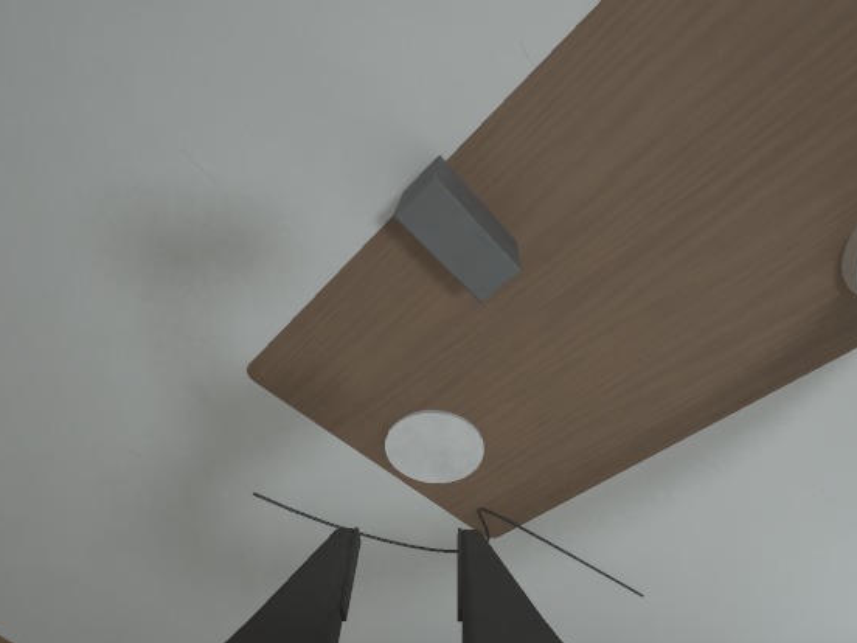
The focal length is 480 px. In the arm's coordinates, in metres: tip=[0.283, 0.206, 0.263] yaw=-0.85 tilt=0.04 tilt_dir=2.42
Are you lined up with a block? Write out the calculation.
Block: at (458, 230)
Where the gripper would land: (450, 239)
Error right in the picture ≈ 0.005 m
Error up in the picture ≈ 0.005 m
Picture right, in the arm's axes = (cos(yaw), sin(yaw)) = (cos(-0.85), sin(-0.85)) = (0.660, -0.751)
Picture up, in the arm's axes = (-sin(yaw), cos(yaw)) = (0.751, 0.660)
Move = error right × picture right + error up × picture up = 0.005 × (0.660, -0.751) + 0.005 × (0.751, 0.660) = (0.007, 0.000) m
Target = tip + move = (0.283, 0.206) + (0.007, 0.000) = (0.290, 0.206) m
Distance to move = √(0.007² + 0.000²) = 0.007 m
Lined up (within 0.02 m)? 0.007 < 0.02, so yes
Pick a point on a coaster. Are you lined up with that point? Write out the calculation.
Coaster: at (433, 446)
Where the gripper would land: (450, 239)
Error right in the picture ≈ -0.014 m
Error up in the picture ≈ -0.216 m
Picture right, in the arm's axes = (cos(yaw), sin(yaw)) = (cos(-0.85), sin(-0.85)) = (0.660, -0.751)
Picture up, in the arm's axes = (-sin(yaw), cos(yaw)) = (0.751, 0.660)
Move = error right × picture right + error up × picture up = -0.014 × (0.660, -0.751) + (-0.216) × (0.751, 0.660) = (-0.171, -0.132) m
Target = tip + move = (0.283, 0.206) + (-0.171, -0.132) = (0.112, 0.074) m
Distance to move = √((-0.171)² + (-0.132)²) = 0.216 m
Lined up (within 0.02 m)? 0.216 ≥ 0.02, so no
